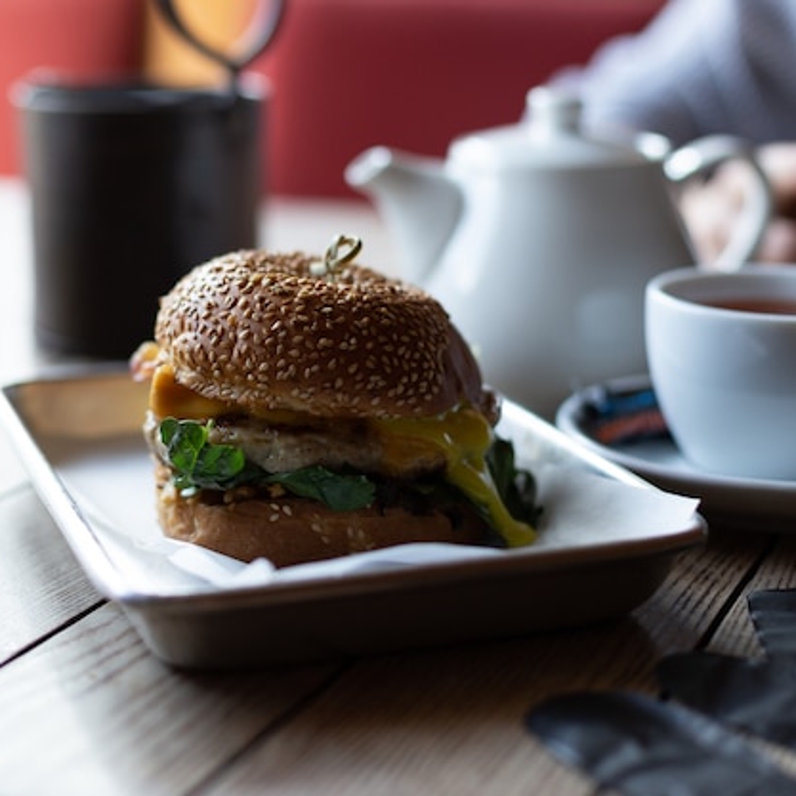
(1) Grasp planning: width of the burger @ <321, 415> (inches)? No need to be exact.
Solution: About 4 inches
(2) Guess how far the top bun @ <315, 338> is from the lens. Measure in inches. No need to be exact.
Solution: About 29 inches
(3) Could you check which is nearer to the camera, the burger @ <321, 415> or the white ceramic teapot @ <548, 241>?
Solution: The burger
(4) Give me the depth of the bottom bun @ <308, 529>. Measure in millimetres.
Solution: About 745 millimetres
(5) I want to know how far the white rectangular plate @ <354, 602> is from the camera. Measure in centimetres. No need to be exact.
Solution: About 66 centimetres
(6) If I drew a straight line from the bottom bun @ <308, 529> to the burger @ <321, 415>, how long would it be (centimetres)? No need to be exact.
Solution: About 4 centimetres
